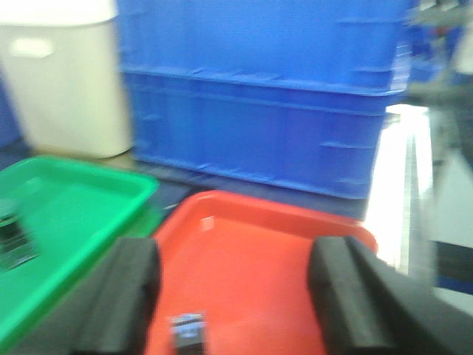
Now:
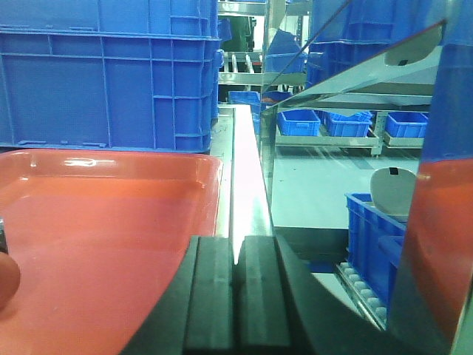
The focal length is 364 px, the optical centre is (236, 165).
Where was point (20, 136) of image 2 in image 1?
[205, 161]
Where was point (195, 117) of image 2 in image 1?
[365, 165]
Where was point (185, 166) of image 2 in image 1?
[352, 232]
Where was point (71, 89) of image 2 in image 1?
[250, 129]
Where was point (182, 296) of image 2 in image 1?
on the gripper
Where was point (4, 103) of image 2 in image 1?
[195, 134]
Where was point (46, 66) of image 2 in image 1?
[231, 109]
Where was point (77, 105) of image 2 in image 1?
[254, 142]
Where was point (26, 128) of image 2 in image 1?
[210, 155]
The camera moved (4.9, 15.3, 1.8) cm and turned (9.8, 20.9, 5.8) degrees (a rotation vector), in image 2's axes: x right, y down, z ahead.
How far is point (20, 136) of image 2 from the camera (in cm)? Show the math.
Same point in image 1: (205, 161)
Lens distortion: small
Without the rotation = (205, 161) rotated by (-9.8, -20.9, -5.8) degrees = (62, 238)
Shift in y = 238 - 136 = 102 px
Pixels from centre = 238 - 165 = 73 px
Depth = (focal length * move down - pixels from centre * move ahead) / shift = (364 * 15.3 - 73 * 1.8) / 102 = (5569.2 - 131.4) / 102 = 5437.8 / 102 = 53.3 cm
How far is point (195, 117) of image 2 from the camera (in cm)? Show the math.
Same point in image 1: (365, 165)
Lens distortion: small
Without the rotation = (365, 165) rotated by (-9.8, -20.9, -5.8) degrees = (230, 221)
Shift in y = 221 - 117 = 104 px
Pixels from centre = 221 - 165 = 56 px
Depth = (focal length * move down - pixels from centre * move ahead) / shift = (364 * 15.3 - 56 * 1.8) / 104 = (5569.2 - 100.8) / 104 = 5468.4 / 104 = 52.6 cm
